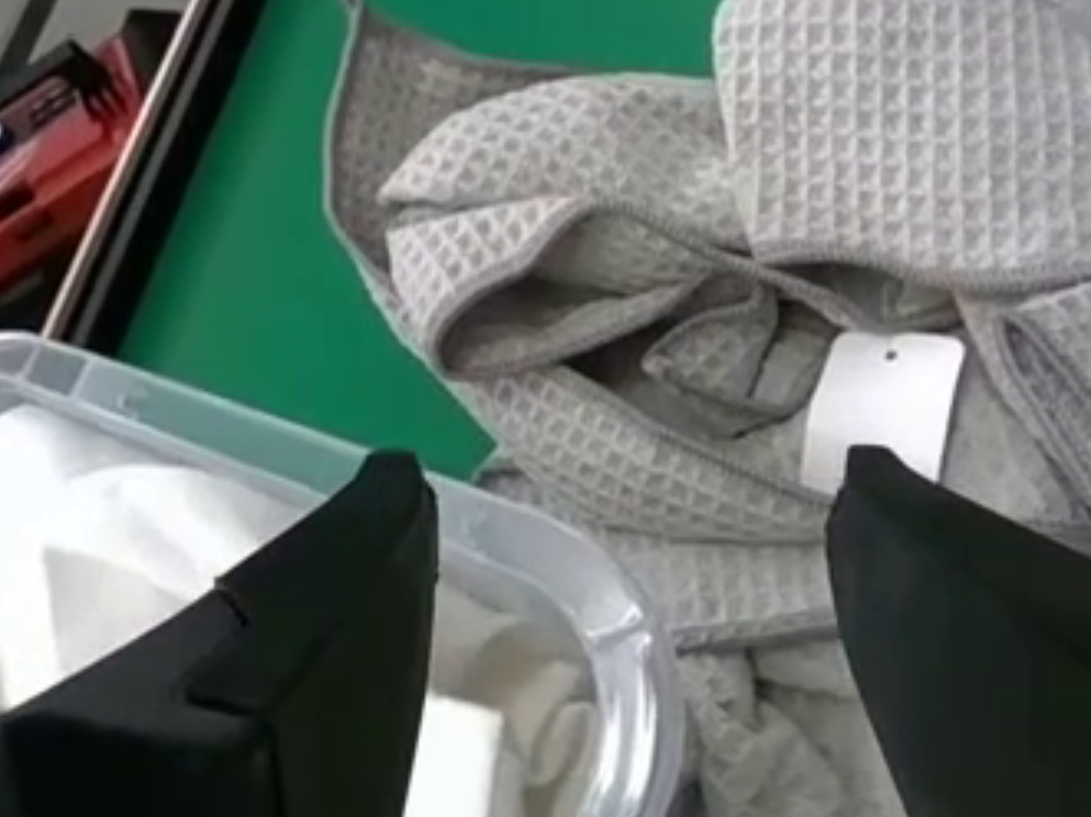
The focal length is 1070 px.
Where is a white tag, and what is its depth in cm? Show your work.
Position in the image: (891, 373)
Endpoints: (813, 403), (947, 424)
Apparent size = sqrt((947 - 813)^2 + (424 - 403)^2) = 136 px
Actual size: about 3.4 cm
Distance from the camera = focal length * actual size / apparent size = 1070 * 3.4 / 136 = 26.8 cm
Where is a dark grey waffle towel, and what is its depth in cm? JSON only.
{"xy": [964, 149], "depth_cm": 27.8}
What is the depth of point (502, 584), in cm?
18.0
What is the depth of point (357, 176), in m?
0.346
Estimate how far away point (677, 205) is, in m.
0.307
